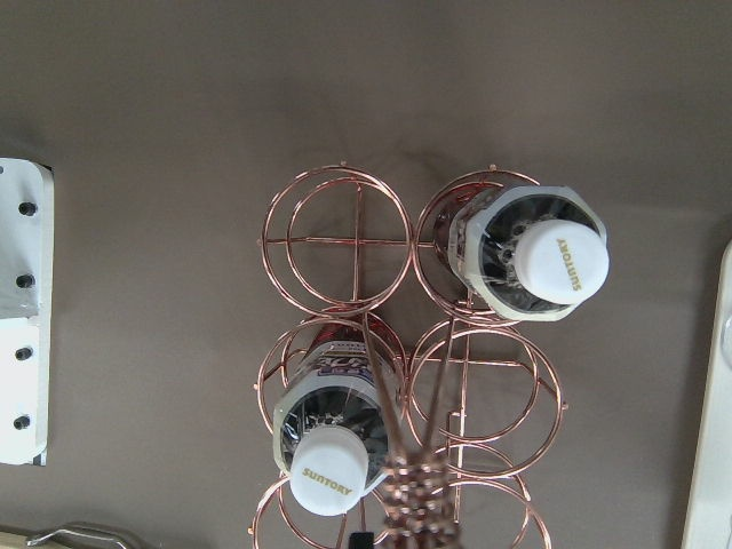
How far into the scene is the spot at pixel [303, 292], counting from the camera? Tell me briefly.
Looks like 16.7 inches.

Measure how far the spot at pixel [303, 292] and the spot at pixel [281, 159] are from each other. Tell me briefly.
Somewhere around 4.2 inches.

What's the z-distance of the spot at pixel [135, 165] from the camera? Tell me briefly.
It's about 17.0 inches away.

